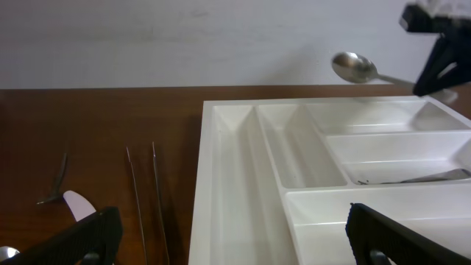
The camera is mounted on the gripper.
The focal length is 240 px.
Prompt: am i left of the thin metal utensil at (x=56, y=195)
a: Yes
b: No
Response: b

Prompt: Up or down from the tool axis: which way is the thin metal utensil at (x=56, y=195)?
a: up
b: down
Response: b

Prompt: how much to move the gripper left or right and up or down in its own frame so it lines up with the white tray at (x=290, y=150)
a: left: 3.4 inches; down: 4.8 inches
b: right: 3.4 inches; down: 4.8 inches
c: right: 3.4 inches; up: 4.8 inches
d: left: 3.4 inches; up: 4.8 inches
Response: b

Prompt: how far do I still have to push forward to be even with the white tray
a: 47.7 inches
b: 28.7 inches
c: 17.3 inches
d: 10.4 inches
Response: d

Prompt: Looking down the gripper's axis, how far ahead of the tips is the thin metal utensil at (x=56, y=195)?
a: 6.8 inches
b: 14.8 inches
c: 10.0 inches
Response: a

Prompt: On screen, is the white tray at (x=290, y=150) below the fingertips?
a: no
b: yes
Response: a

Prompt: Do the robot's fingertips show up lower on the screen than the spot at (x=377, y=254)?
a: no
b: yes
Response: a

